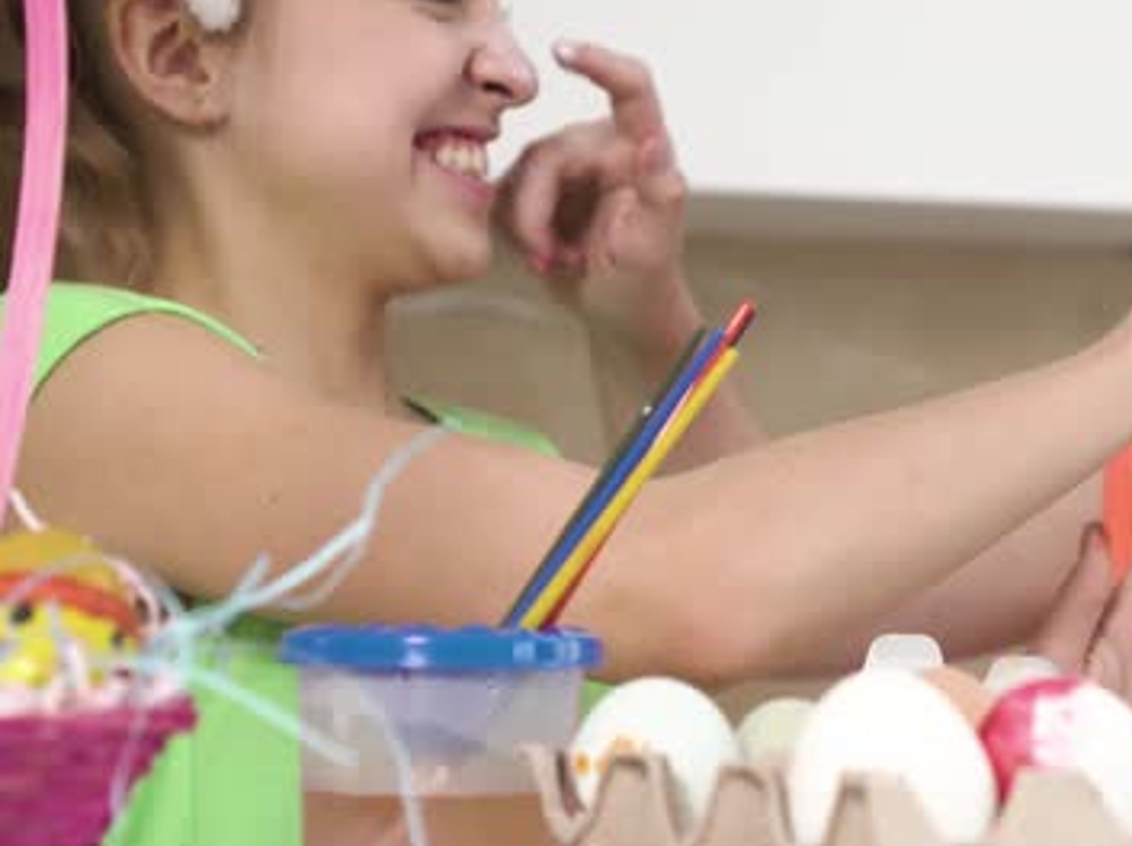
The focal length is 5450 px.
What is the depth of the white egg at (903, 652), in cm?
141.8
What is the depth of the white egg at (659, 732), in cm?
130.4
